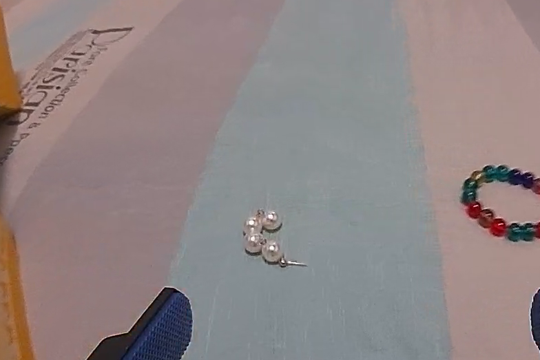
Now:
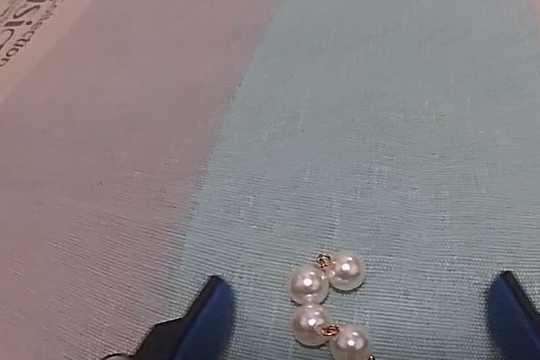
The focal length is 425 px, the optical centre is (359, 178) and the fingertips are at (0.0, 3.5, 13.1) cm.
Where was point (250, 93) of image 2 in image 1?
[224, 137]
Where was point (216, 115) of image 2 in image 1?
[205, 150]
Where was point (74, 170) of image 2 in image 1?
[115, 180]
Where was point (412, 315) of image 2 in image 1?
[305, 239]
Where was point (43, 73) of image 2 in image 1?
[82, 125]
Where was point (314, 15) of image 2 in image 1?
[264, 90]
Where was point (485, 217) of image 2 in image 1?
[351, 194]
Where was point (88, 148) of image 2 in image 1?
[124, 168]
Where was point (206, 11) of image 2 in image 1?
[193, 87]
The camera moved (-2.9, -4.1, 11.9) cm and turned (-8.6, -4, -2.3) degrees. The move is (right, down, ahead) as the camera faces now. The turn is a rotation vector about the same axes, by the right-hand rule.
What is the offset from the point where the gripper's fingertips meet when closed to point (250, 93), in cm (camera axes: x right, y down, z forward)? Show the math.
Same point in image 1: (224, 137)
Lens distortion: small
With the camera's turn undone = (224, 137) rotated by (8.6, 4, 2.3) degrees = (256, 68)
Shift in y = 68 − 93 = -25 px
Pixels from centre = 68 − 178 = -110 px
Depth = (focal length × move down − pixels from centre × move ahead) ÷ shift = (425 × (-4.1) − (-110) × 11.9) ÷ (-25) = (-1742.5 − (-1309)) ÷ (-25) = -433.5 ÷ (-25) = 17.3 cm
Right of the camera ≈ -4.6 cm
Down from the camera ≈ -3.6 cm
From the fingertips = (right, down, depth) − fingertips = (-4.6, -3.6, 17.3) − (0.0, 3.5, 13.1) = (-4.6, -7.1, 4.2) cm
Between the fingers? no
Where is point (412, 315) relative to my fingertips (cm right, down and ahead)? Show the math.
Same point in image 1: (305, 239)
Lens distortion: small
With the camera's turn undone = (305, 239) rotated by (8.6, 4, 2.3) degrees = (334, 173)
Shift in y = 173 − 315 = -142 px
Pixels from centre = 173 − 178 = -5 px
Depth = (focal length × move down − pixels from centre × move ahead) ÷ shift = (425 × (-4.1) − (-5) × 11.9) ÷ (-142) = (-1742.5 − (-59.5)) ÷ (-142) = -1683 ÷ (-142) = 11.9 cm
Right of the camera ≈ 1.5 cm
Down from the camera ≈ 4.0 cm
From the fingertips = (right, down, depth) − fingertips = (1.5, 4.0, 11.9) − (0.0, 3.5, 13.1) = (1.5, 0.5, -1.2) cm
Between the fingers? yes
